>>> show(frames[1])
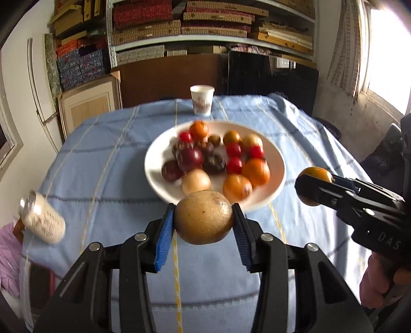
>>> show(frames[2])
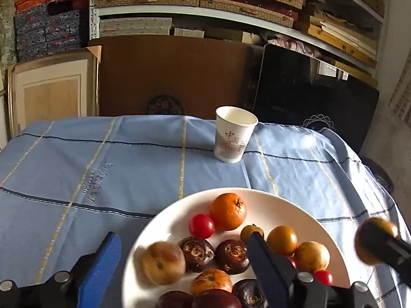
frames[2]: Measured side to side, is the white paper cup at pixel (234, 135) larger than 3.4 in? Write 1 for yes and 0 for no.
0
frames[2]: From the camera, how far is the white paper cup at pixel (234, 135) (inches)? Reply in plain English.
Looking through the camera, the white paper cup at pixel (234, 135) is about 13 in away.
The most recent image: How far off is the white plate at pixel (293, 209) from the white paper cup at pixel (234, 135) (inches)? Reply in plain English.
The white paper cup at pixel (234, 135) and the white plate at pixel (293, 209) are 6 in apart.
